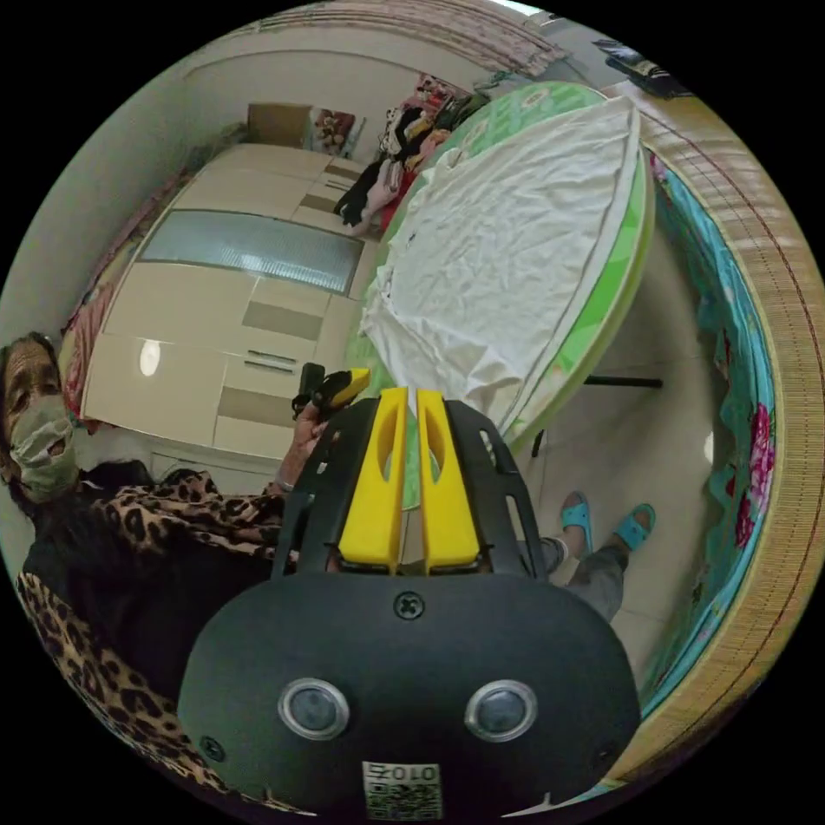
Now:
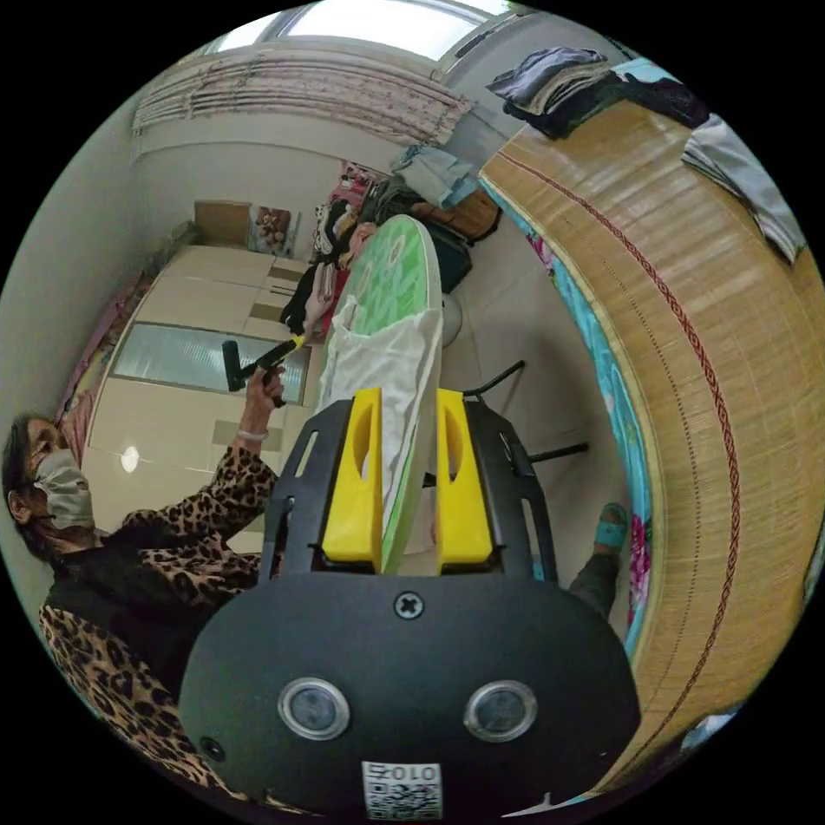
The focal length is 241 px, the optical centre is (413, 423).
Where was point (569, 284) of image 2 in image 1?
[684, 191]
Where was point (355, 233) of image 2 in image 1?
[428, 137]
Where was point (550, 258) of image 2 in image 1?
[663, 170]
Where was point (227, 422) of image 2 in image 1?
[262, 304]
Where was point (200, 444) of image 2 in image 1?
[229, 326]
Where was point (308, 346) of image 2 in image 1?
[361, 240]
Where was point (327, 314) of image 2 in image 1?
[390, 207]
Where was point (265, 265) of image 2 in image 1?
[320, 163]
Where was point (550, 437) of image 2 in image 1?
[621, 368]
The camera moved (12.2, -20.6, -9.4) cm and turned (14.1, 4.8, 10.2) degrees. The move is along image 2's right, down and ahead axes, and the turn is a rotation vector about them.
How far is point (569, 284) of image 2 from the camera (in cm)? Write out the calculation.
Same point in image 1: (684, 191)
Lens distortion: too large to triangulate
Estimated depth ≈ 36.6 cm
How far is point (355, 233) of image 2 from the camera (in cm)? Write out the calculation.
Same point in image 1: (428, 137)
Lens distortion: too large to triangulate
Estimated depth ≈ 138.9 cm
